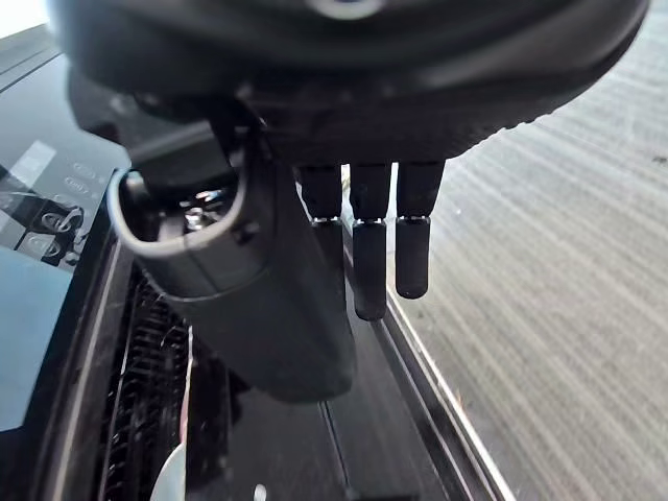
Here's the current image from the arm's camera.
What's the z-distance of the surface at (x=293, y=389) from the camera? Tell me briefly.

That's 8.5 cm.

Give me the range from the camera to the surface at (x=292, y=271). Tell me briefly.

Approximately 6.6 cm.

Say the depth of the surface at (x=309, y=229). Tell me briefly.

It's roughly 7.5 cm from the lens.

camera to the surface at (x=229, y=19) distance pls
Tell me briefly.

4.2 cm.

what's the real distance the surface at (x=292, y=271) to the surface at (x=293, y=389)
Tell me briefly.

That's roughly 3.8 cm.

